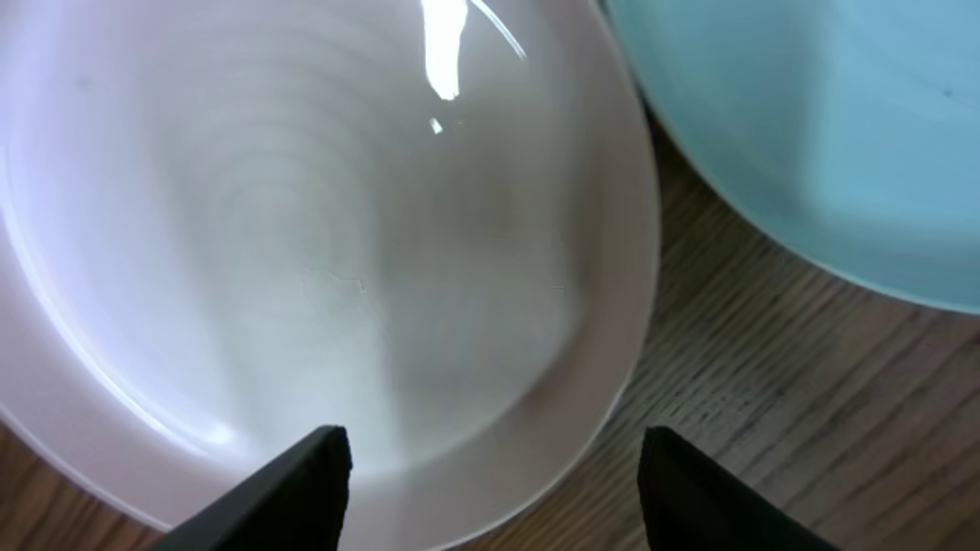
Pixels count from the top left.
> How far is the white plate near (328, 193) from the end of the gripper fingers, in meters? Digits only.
0.076
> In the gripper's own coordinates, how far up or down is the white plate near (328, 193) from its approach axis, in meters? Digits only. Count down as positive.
-0.037
